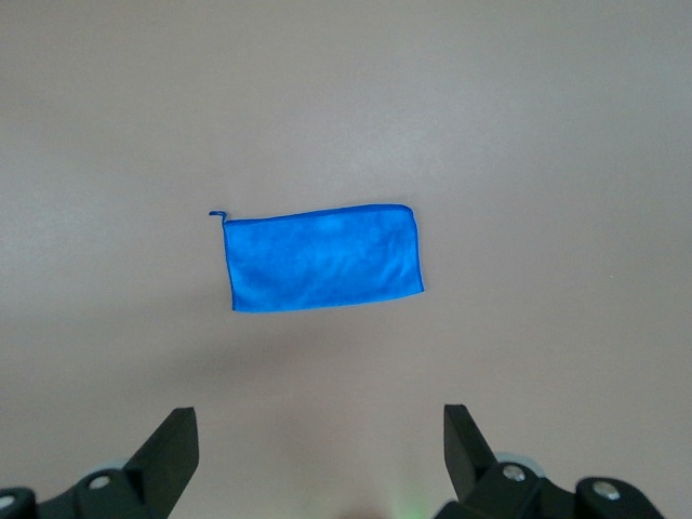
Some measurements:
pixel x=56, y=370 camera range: 66.9 cm
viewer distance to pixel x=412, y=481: 70.9 cm
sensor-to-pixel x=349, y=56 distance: 60.8 cm
